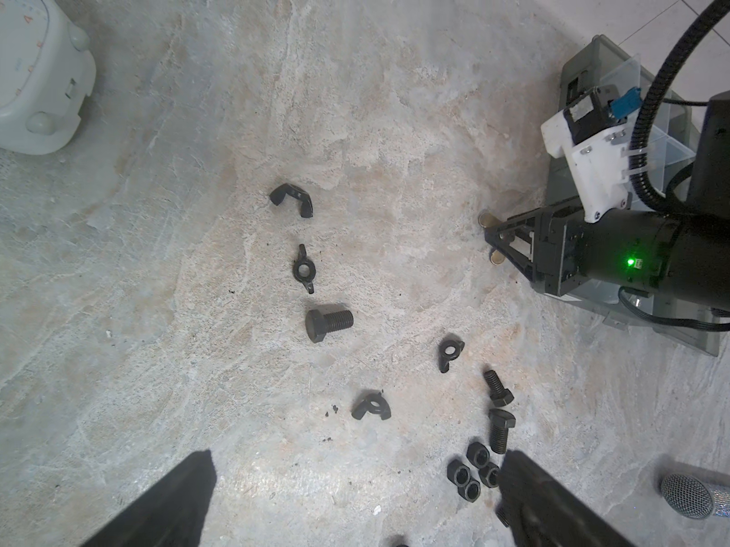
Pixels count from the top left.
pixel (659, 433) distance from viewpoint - 447 mm
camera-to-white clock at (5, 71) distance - 181 mm
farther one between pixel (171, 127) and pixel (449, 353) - Pixel (449, 353)
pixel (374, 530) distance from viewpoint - 277 mm
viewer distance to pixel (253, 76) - 276 mm
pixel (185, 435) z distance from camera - 228 mm
